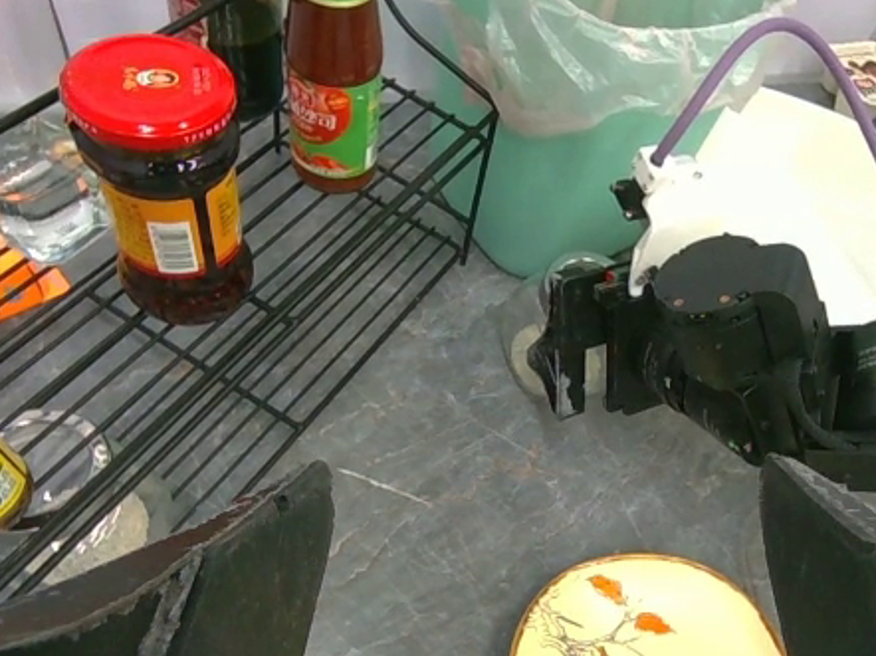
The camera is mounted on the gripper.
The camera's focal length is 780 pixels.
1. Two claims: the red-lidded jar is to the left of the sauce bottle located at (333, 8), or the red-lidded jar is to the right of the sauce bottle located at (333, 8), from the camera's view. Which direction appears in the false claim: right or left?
right
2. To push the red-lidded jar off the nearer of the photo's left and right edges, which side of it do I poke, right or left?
right
